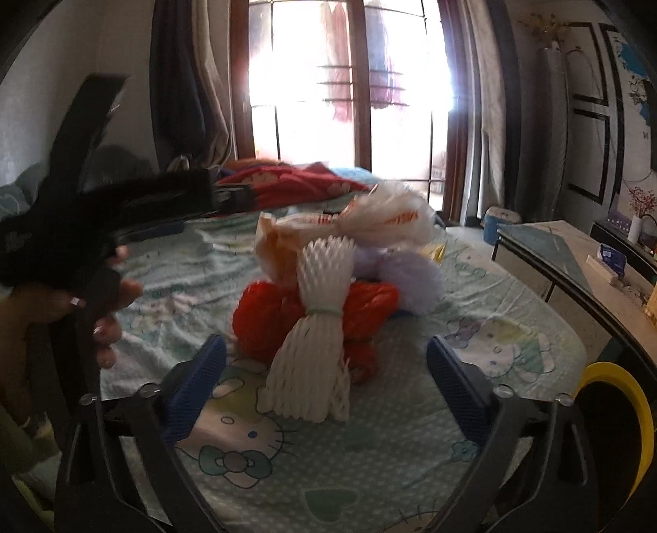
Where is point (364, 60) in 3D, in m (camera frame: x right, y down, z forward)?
(0.254, -1.385, 1.226)

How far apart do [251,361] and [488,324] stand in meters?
0.224

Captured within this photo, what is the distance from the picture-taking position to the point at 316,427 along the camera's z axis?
0.142 metres

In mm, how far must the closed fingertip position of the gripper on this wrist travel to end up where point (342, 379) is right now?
33

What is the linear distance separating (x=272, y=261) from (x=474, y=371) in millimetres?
171

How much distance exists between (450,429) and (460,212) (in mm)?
2121

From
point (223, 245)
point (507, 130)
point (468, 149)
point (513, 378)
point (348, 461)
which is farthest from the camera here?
point (468, 149)

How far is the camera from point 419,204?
0.209 m

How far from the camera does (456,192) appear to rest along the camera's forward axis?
1806 mm

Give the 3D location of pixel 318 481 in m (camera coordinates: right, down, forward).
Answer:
(-0.005, 0.124, 0.108)

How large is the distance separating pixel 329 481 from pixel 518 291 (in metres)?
0.292

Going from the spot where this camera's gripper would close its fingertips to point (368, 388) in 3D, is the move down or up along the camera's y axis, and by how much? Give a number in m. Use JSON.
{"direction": "down", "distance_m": 0.049}

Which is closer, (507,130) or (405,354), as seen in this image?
(405,354)

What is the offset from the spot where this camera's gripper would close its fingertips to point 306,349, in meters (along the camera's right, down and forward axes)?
(-0.013, 0.010, 0.012)

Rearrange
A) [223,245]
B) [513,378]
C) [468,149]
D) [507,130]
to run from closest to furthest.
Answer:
1. [513,378]
2. [223,245]
3. [507,130]
4. [468,149]

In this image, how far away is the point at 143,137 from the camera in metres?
1.106

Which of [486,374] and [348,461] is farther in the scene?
[486,374]

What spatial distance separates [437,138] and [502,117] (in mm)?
572

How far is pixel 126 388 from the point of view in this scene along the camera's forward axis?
15.5 cm

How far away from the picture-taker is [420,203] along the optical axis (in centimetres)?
20.9

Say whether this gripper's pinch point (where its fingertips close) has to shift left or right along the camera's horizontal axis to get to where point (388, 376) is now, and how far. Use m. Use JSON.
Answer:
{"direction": "right", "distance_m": 0.045}

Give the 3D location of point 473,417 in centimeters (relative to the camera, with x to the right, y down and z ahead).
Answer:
(4.7, 4.8, 6.0)

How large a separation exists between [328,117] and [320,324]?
1.681m

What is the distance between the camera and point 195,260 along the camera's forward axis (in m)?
0.350

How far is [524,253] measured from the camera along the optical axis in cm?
65.9

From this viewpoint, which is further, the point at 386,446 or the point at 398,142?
the point at 398,142

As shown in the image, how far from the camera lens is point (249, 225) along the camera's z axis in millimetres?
444
